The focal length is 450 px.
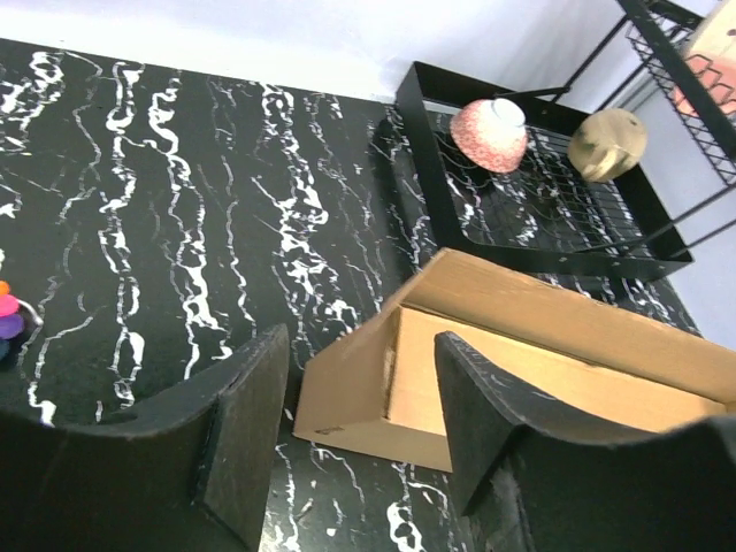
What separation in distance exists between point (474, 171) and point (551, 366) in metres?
0.439

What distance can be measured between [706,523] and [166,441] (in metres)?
0.062

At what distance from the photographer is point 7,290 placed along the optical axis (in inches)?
12.61

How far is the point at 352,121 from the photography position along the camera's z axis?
0.594 m

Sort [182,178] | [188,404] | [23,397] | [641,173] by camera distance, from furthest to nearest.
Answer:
1. [641,173]
2. [182,178]
3. [23,397]
4. [188,404]

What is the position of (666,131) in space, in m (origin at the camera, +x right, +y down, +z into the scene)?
(0.505, -0.253, 0.755)

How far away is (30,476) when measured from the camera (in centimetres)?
3.9

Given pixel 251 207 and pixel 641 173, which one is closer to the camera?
pixel 251 207

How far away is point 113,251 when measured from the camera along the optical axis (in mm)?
384

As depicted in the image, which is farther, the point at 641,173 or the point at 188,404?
the point at 641,173

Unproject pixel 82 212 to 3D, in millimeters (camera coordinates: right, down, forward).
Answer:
(-252, -60, 390)

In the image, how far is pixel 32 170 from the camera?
390 millimetres

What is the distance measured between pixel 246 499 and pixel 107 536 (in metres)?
0.051

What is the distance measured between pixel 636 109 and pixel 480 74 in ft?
1.104

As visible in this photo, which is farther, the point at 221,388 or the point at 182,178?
the point at 182,178

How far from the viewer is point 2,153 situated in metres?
0.388

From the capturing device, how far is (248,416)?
99mm

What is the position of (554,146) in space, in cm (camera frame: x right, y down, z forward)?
(32.1, -23.2, 77.3)

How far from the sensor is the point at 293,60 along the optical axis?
575 millimetres

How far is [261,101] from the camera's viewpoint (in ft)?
1.786

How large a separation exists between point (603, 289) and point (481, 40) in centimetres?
38.9

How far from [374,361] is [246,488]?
0.462ft

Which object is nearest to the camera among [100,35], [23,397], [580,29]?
[23,397]
